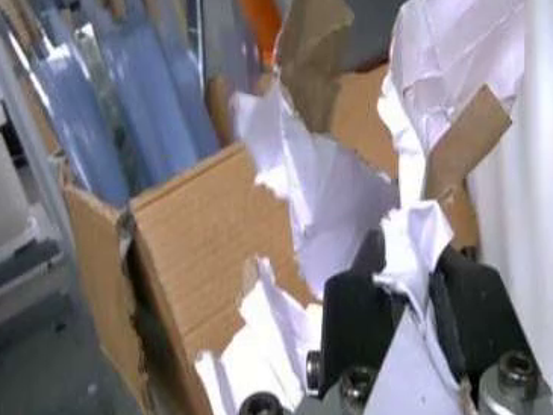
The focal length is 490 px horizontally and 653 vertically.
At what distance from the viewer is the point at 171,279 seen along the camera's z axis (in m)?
0.45

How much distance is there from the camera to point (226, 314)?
1.501 ft

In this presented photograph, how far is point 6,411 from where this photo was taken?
5.091ft

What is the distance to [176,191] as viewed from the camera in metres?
0.46

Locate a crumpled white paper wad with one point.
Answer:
(414, 240)

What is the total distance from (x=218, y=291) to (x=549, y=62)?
328 millimetres

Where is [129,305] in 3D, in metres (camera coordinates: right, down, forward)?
(-0.129, 0.067, 0.461)

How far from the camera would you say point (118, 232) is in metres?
0.45

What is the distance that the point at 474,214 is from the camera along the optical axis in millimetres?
524

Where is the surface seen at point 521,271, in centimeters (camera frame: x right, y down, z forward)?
(24.5, 4.8, 45.9)

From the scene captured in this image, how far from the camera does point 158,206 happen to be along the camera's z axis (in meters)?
0.46

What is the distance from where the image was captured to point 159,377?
524 millimetres
